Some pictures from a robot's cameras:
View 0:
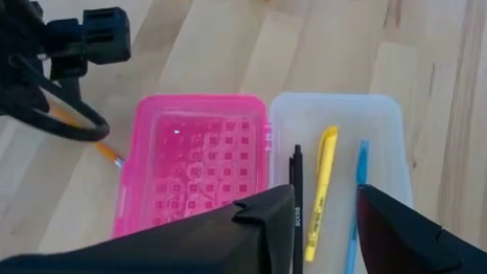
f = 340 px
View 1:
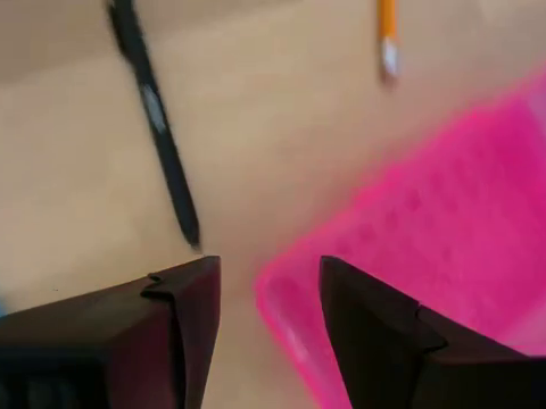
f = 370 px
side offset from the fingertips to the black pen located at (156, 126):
left by 5 cm
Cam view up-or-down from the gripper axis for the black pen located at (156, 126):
up
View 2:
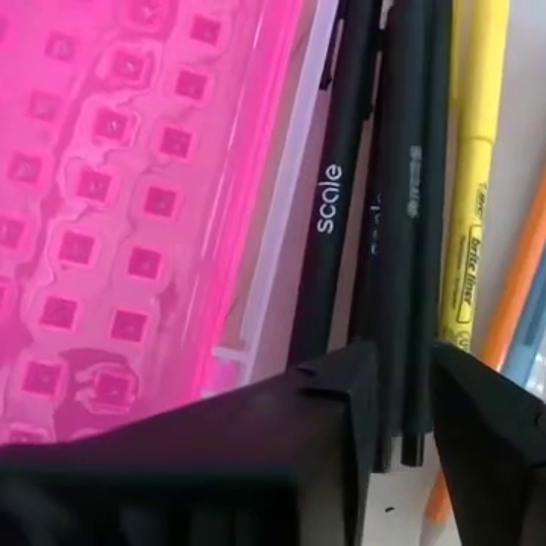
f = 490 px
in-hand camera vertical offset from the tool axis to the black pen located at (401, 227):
up by 2 cm
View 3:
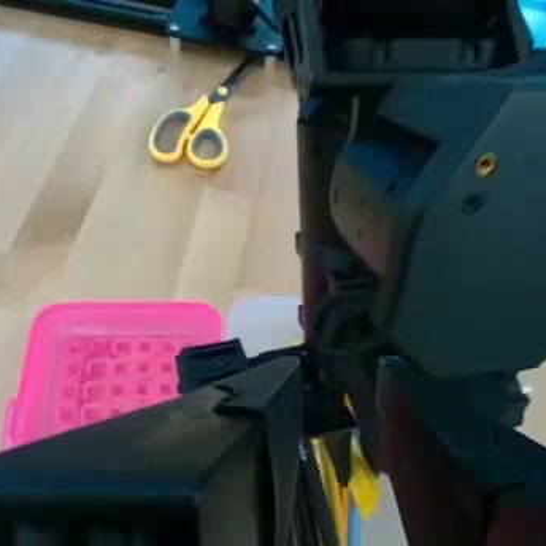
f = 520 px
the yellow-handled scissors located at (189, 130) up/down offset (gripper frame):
up by 3 cm
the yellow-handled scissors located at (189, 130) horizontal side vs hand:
left
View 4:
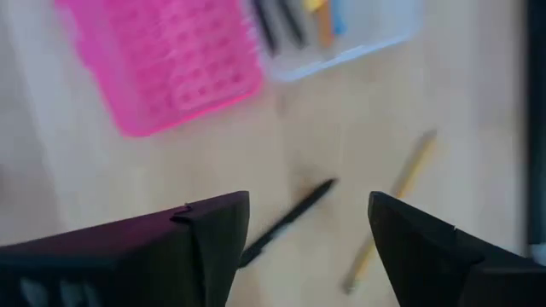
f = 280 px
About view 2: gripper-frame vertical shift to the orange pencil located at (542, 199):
up by 3 cm
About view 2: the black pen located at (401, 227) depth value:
13 cm
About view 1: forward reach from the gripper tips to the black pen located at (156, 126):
9 cm
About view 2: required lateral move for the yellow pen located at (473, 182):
right
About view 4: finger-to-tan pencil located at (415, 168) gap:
20 cm
